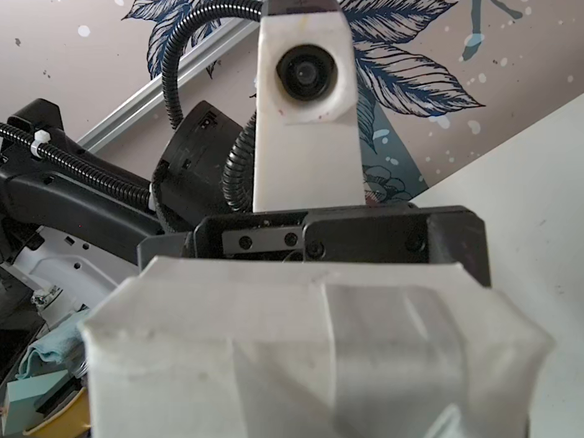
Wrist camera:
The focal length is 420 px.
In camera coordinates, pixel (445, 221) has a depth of 6.3 inches.
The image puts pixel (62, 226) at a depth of 12.6 inches.
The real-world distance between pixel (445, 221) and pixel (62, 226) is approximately 11.1 inches.
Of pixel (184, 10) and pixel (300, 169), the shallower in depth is pixel (300, 169).
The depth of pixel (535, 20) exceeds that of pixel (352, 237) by 17.7 inches.
